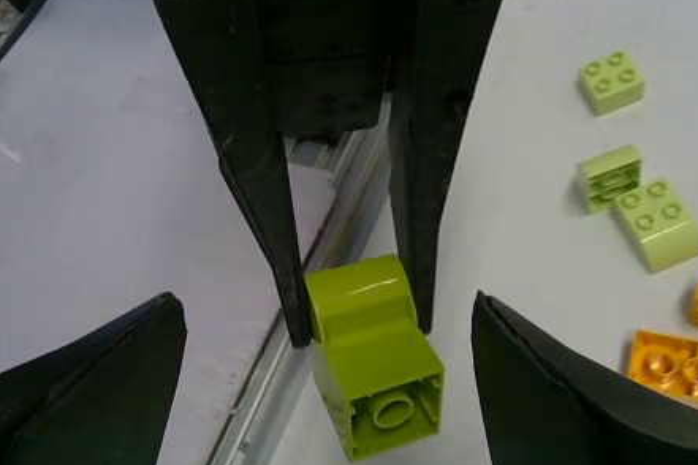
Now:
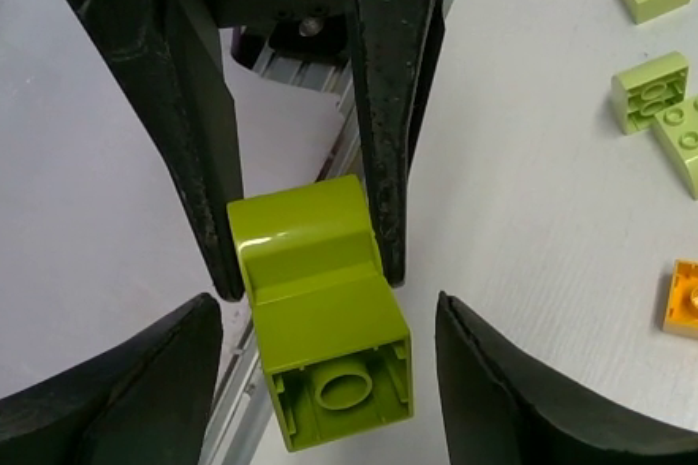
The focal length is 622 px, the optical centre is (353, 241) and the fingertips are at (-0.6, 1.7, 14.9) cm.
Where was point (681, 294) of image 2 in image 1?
[641, 360]
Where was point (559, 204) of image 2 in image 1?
[532, 276]
